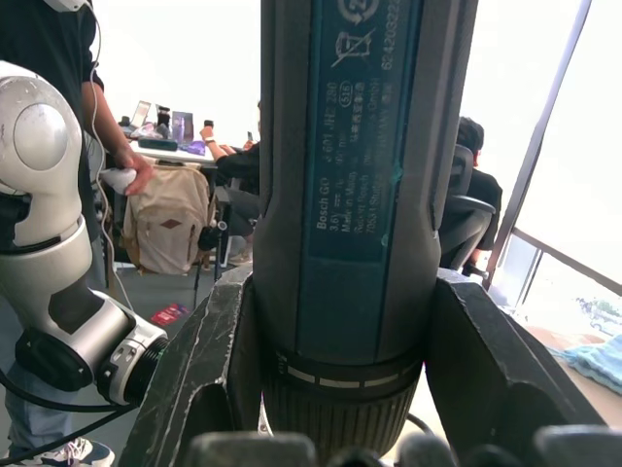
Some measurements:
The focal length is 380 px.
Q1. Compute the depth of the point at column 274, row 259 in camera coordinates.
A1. 0.070 meters

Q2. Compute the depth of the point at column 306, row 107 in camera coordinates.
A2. 0.060 meters

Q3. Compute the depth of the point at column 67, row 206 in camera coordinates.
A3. 0.269 meters

